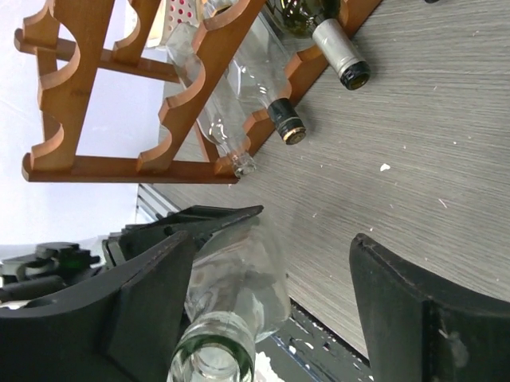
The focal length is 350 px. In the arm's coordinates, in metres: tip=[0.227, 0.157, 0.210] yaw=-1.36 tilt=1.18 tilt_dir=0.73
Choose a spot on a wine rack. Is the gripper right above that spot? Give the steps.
Wine rack: pixel (53, 163)
Spot straight below the gripper: (461, 226)
Offset right in the picture ≈ -0.308 m
Offset up in the picture ≈ 0.063 m
Picture right, in the arm's axes = (cos(yaw), sin(yaw)) = (cos(-1.36), sin(-1.36)) = (0.209, -0.978)
Picture up, in the arm's axes = (-sin(yaw), cos(yaw)) = (0.978, 0.209)
Move = offset right × picture right + offset up × picture up = -0.308 × (0.209, -0.978) + 0.063 × (0.978, 0.209) = (-0.003, 0.314) m
Target = tip + move = (0.227, 0.157) + (-0.003, 0.314) = (0.224, 0.471) m
Distance to move = √((-0.003)² + 0.314²) = 0.314 m
Lined up (within 0.02 m)? 0.314 ≥ 0.02, so no
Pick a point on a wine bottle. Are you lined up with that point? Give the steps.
Wine bottle: pixel (304, 17)
Spot straight below the gripper: (461, 226)
Offset right in the picture ≈ -0.119 m
Offset up in the picture ≈ 0.207 m
Picture right, in the arm's axes = (cos(yaw), sin(yaw)) = (cos(-1.36), sin(-1.36)) = (0.209, -0.978)
Picture up, in the arm's axes = (-sin(yaw), cos(yaw)) = (0.978, 0.209)
Move = offset right × picture right + offset up × picture up = -0.119 × (0.209, -0.978) + 0.207 × (0.978, 0.209) = (0.178, 0.160) m
Target = tip + move = (0.227, 0.157) + (0.178, 0.160) = (0.405, 0.317) m
Distance to move = √(0.178² + 0.160²) = 0.239 m
Lined up (within 0.02 m)? 0.239 ≥ 0.02, so no
